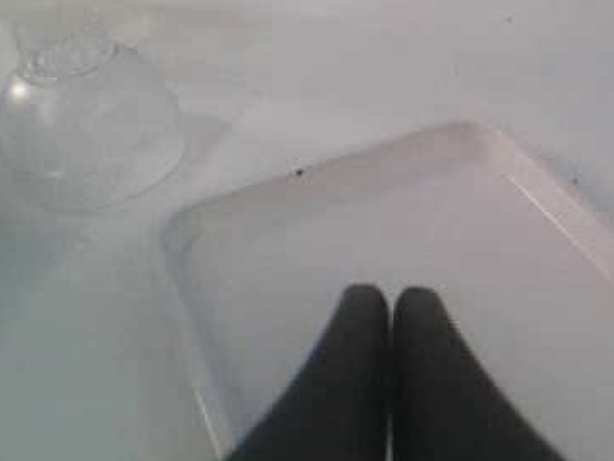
> So how far away from us is the spot at pixel (305, 100) in this picture? Answer in a sentence.
It's 46.6 centimetres away.
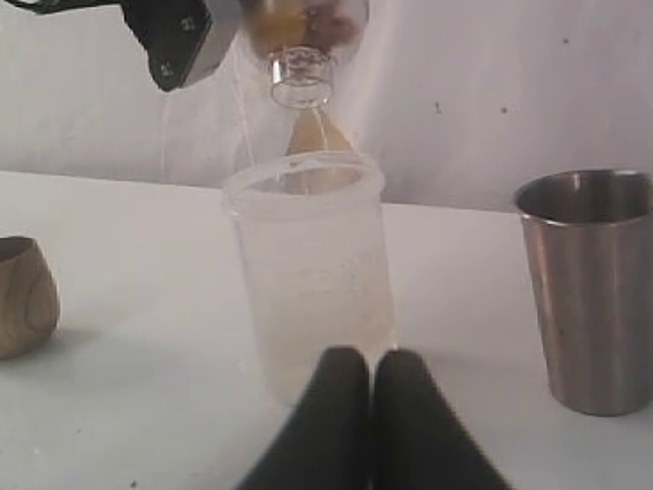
> So how far away from us is the spot at pixel (336, 203) in this picture? Answer in a sentence.
It's 51.0 centimetres away.
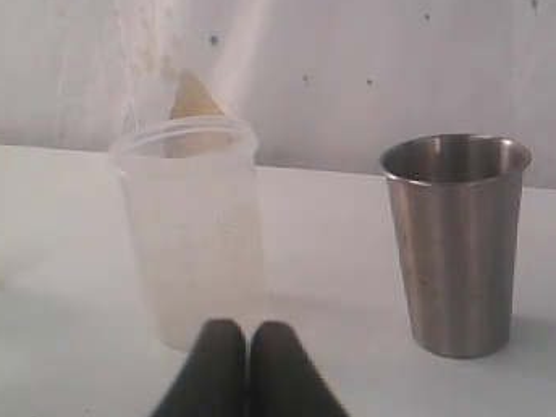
> So how far away from us is the spot at pixel (299, 248) in this picture? Answer in a sentence.
It's 69.9 centimetres away.
